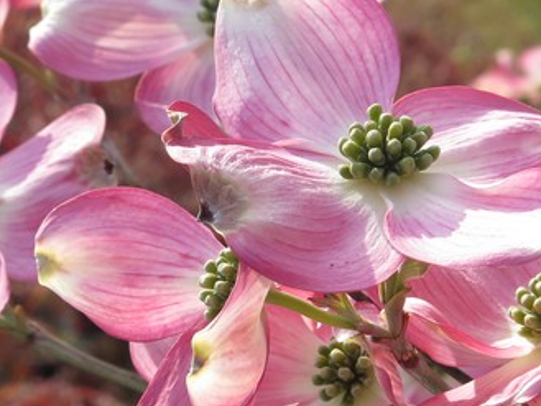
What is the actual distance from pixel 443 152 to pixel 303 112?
1.9 inches

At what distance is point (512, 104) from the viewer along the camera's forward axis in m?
0.40

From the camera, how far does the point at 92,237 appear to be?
1.26ft

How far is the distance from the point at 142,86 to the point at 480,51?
4.73 m

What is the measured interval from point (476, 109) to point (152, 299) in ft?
0.41

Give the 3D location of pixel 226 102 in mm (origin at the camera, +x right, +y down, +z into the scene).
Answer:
(-14, -32, 387)

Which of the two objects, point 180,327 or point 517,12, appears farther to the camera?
point 517,12

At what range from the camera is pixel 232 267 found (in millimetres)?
378

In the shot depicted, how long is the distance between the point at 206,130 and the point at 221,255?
0.04m

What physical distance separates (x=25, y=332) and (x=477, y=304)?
202mm

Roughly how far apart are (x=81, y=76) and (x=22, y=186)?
0.05m

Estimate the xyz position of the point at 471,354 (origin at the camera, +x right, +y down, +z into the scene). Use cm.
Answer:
(6, 5, 37)

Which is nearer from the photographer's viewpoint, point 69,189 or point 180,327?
point 180,327

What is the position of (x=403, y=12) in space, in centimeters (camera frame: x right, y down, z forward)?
(54, -77, 488)

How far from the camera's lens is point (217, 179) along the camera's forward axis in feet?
1.10

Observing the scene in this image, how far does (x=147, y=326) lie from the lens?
386 millimetres

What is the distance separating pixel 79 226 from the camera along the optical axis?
15.1 inches

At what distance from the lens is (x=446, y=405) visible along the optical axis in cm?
35

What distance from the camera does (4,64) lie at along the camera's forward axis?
1.68ft

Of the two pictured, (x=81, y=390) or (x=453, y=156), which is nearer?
(x=453, y=156)

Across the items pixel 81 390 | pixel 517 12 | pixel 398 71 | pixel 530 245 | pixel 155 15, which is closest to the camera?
pixel 530 245

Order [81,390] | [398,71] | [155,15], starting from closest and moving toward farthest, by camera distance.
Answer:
1. [398,71]
2. [155,15]
3. [81,390]

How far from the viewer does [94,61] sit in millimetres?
484
